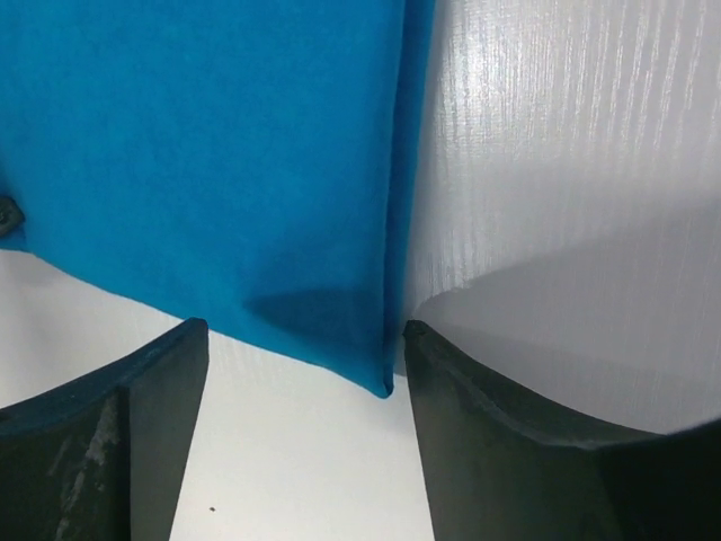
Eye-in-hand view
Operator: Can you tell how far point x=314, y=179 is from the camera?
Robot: 5.6 in
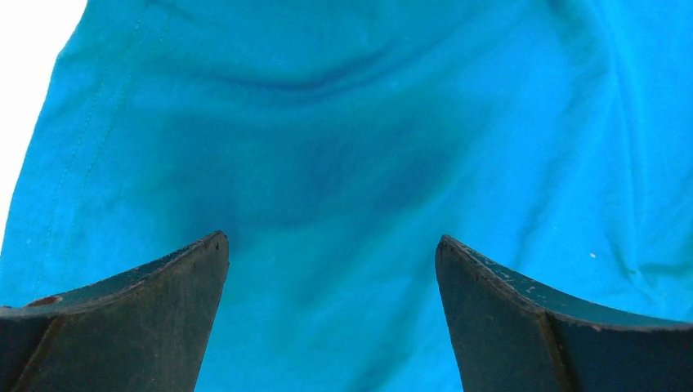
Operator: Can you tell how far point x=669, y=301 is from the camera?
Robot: 12.2 in
